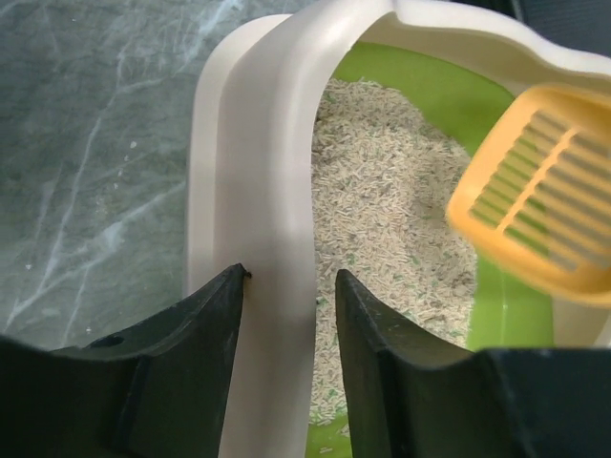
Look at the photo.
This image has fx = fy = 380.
### Where along the depth axis is the spot at (151, 101), counting from the camera?
[A] 249 mm
[B] 432 mm
A

### Camera distance of the spot at (295, 219)?
[A] 33 mm
[B] 133 mm
[C] 66 mm
B

### Say the depth of the spot at (60, 47).
[A] 227 mm
[B] 478 mm
A

### What depth would a depth sensor at the camera report for the spot at (228, 314)?
[A] 182 mm
[B] 123 mm
[C] 269 mm
B

### For this image, determine the depth of the spot at (267, 178).
[A] 136 mm
[B] 513 mm
[C] 330 mm
[D] 212 mm
A

### Work out how far the spot at (443, 190) is from the camera's viewpoint.
[A] 1232 mm
[B] 2393 mm
[C] 326 mm
[D] 634 mm
C

